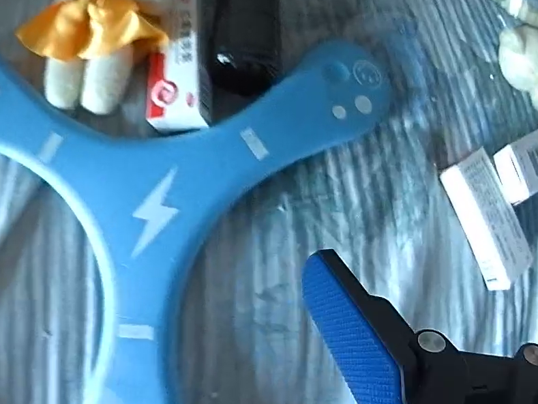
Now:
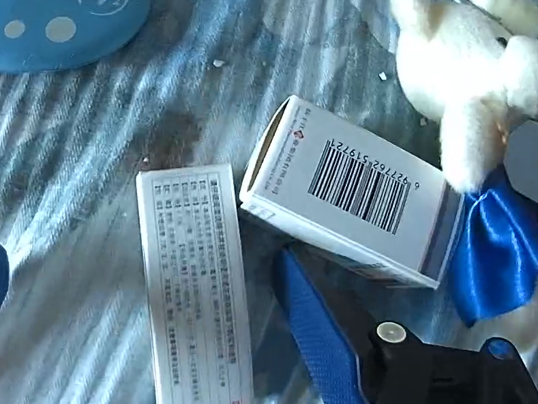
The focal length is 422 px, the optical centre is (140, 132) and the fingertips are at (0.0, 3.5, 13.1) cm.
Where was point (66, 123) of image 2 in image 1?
[383, 162]
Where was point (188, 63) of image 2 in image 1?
[423, 103]
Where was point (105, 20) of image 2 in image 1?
[380, 91]
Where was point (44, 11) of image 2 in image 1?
[347, 95]
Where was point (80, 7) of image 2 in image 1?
[363, 86]
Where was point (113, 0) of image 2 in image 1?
[374, 77]
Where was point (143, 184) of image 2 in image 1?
[455, 174]
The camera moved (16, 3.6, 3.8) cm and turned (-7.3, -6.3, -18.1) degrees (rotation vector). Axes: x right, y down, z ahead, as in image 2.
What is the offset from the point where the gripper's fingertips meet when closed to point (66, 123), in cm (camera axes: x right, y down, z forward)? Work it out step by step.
Same point in image 1: (383, 162)
Lens distortion: too large to triangulate
Estimated depth ≈ 13.8 cm
Right of the camera = (x − centre x) × depth ÷ focal length = (66 − 140) × 13.8 ÷ 422 = -2.4 cm
Down from the camera = (y − centre y) × depth ÷ focal length = (123 − 132) × 13.8 ÷ 422 = -0.3 cm
From the fingertips = (right, down, depth) − fingertips = (-2.4, -0.3, 13.8) − (0.0, 3.5, 13.1) = (-2.4, -3.8, 0.7) cm
Between the fingers? no
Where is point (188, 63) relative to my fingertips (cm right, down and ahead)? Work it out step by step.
Same point in image 1: (423, 103)
Lens distortion: too large to triangulate
Estimated depth ≈ 14.0 cm
Right of the camera = (x − centre x) × depth ÷ focal length = (188 − 140) × 14.0 ÷ 422 = 1.6 cm
Down from the camera = (y − centre y) × depth ÷ focal length = (63 − 132) × 14.0 ÷ 422 = -2.3 cm
From the fingertips = (right, down, depth) − fingertips = (1.6, -2.3, 14.0) − (0.0, 3.5, 13.1) = (1.6, -5.8, 0.9) cm
Between the fingers? no
